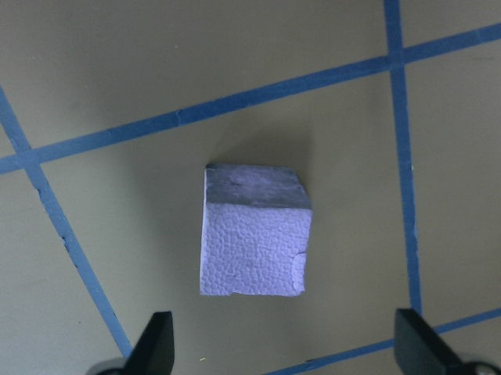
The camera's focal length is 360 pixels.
The longest side of the purple block @ (x=255, y=239) is approximately 82 mm.
Width-wise, the purple block @ (x=255, y=239) comes in at 57 mm.
